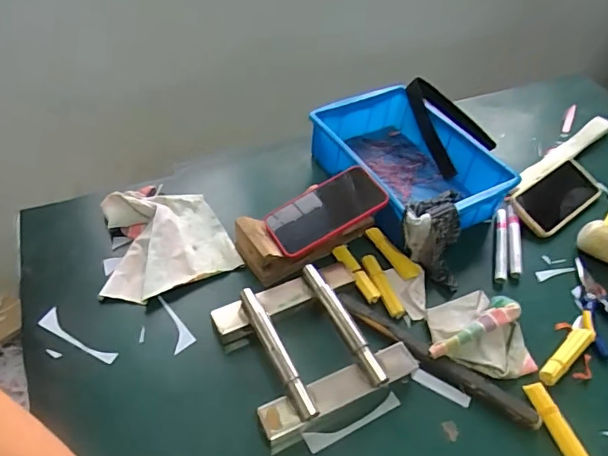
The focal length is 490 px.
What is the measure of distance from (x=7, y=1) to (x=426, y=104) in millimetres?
949

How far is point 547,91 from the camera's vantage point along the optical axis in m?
1.035

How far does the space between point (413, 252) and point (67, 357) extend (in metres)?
0.479

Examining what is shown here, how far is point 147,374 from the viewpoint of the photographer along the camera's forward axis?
22.87 inches

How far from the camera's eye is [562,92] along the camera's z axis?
104.4cm

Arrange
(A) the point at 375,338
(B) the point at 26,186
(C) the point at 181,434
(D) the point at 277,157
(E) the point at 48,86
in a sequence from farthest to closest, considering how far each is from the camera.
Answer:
(B) the point at 26,186 > (E) the point at 48,86 > (D) the point at 277,157 > (A) the point at 375,338 > (C) the point at 181,434

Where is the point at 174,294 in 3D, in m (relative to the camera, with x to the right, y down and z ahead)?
(-0.173, 0.089, 0.643)

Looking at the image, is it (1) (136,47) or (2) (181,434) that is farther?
(1) (136,47)

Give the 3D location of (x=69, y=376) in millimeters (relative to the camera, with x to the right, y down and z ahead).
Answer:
(-284, 180, 572)

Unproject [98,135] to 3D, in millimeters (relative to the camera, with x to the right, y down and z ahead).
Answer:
(-606, -271, 1400)

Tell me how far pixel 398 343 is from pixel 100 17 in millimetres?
1057

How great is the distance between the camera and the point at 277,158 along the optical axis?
2.793 ft

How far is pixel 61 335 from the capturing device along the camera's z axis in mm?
597

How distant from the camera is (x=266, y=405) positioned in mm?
540

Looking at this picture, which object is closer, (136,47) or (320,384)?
(320,384)

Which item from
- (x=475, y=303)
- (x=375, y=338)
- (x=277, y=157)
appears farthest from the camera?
(x=277, y=157)

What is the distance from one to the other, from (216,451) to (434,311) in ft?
1.067

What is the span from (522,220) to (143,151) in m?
1.111

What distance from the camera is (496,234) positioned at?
765mm

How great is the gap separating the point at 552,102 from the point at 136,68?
102.3 centimetres

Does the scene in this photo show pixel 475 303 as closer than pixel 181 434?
No

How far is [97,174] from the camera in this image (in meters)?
1.469

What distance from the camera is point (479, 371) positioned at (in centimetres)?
60.1
